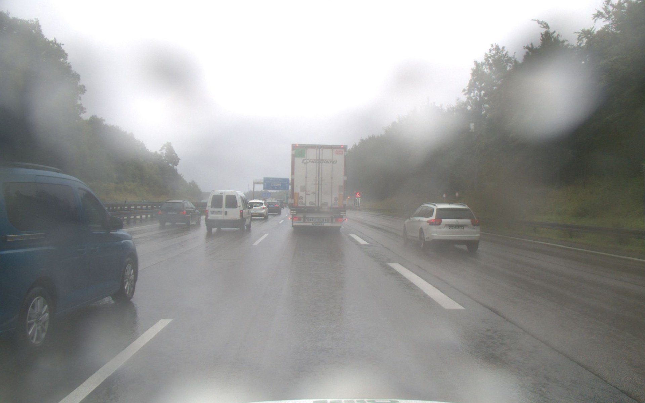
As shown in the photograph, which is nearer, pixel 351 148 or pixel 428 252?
pixel 428 252

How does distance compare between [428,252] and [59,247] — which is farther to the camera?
[428,252]

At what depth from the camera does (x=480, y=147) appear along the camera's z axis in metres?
47.7

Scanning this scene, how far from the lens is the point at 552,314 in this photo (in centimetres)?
760

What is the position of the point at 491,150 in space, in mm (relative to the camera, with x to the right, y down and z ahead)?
(14254, -3921, 47056)

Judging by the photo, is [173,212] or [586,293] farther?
[173,212]

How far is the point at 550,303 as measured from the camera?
825cm

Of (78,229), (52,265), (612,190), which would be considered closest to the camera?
(52,265)

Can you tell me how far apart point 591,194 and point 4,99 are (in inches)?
2913

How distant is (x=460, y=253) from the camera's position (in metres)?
15.8

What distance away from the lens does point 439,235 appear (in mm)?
15940

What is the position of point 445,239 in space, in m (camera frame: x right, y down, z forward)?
(3.45, 1.14, 15.84)

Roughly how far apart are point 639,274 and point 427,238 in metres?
5.93

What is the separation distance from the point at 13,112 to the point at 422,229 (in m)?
74.4

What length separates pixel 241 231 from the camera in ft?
81.2

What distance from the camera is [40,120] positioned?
79.1 meters

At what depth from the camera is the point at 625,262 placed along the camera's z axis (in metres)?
14.5

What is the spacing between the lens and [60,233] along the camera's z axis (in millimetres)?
5752

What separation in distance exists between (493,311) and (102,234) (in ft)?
17.8

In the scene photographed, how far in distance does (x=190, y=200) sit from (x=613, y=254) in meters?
17.0

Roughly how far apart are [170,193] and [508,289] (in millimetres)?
23019

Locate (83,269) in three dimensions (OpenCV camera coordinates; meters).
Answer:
(-2.83, 0.79, 6.28)

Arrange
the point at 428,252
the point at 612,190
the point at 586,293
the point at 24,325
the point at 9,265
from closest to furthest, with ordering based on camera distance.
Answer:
the point at 9,265 < the point at 24,325 < the point at 586,293 < the point at 428,252 < the point at 612,190
